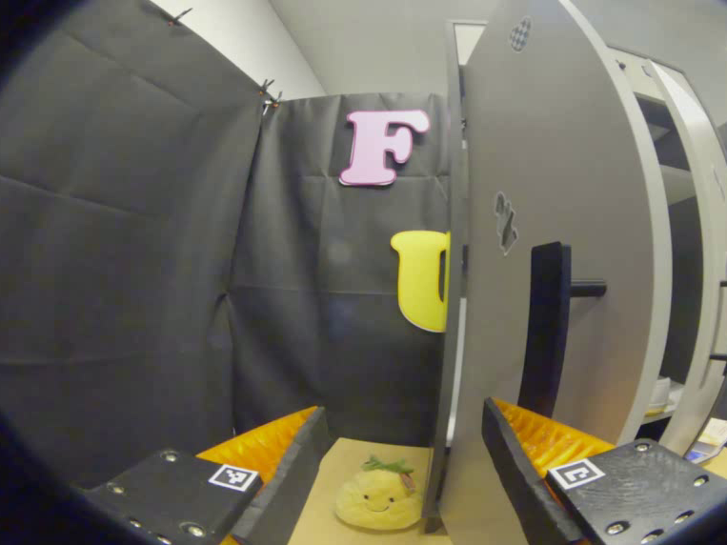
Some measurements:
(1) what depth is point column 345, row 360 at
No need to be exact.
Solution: 38 inches.
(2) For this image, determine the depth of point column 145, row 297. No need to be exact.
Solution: 26 inches.
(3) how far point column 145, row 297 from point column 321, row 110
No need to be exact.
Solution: 42 inches.
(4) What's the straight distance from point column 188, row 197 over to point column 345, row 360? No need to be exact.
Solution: 31 inches.
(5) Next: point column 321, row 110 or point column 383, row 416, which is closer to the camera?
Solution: Point column 383, row 416.
